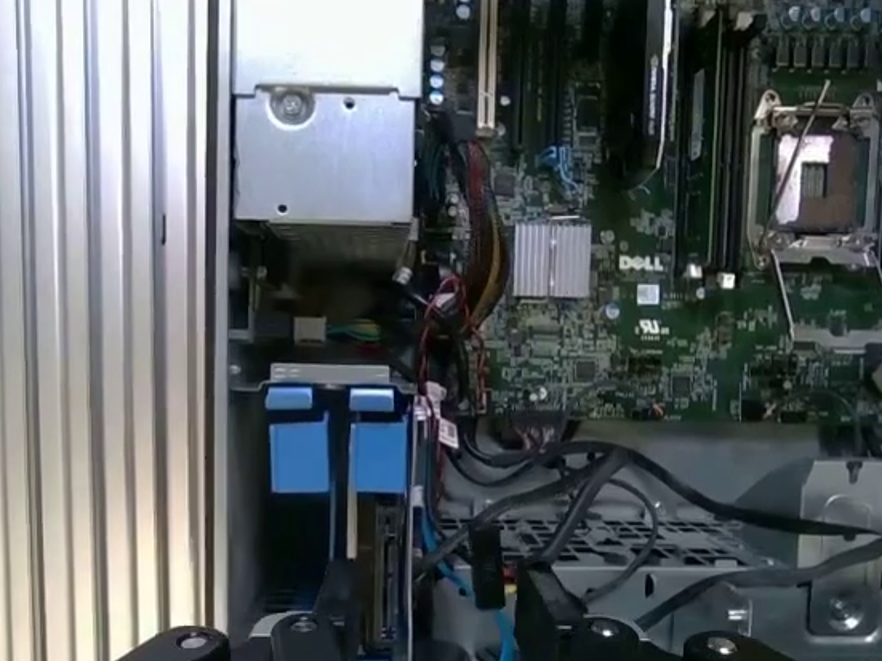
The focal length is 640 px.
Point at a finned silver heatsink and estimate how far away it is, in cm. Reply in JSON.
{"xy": [551, 247], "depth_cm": 36.0}
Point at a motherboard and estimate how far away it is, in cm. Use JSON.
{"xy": [689, 165], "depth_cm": 35.8}
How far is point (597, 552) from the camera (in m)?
0.32
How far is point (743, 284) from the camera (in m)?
0.37
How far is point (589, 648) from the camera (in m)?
0.11
